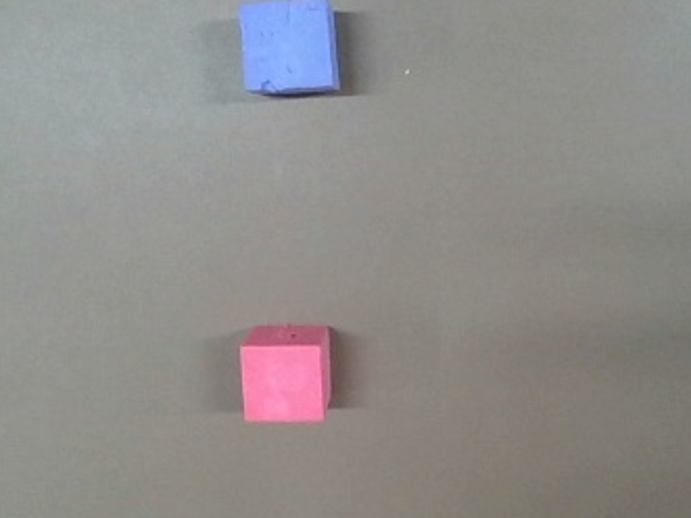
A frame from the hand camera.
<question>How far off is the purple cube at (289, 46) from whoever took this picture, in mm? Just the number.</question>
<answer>563</answer>
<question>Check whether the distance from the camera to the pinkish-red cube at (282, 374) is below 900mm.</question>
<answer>Yes</answer>
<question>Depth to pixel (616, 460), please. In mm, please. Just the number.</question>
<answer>649</answer>
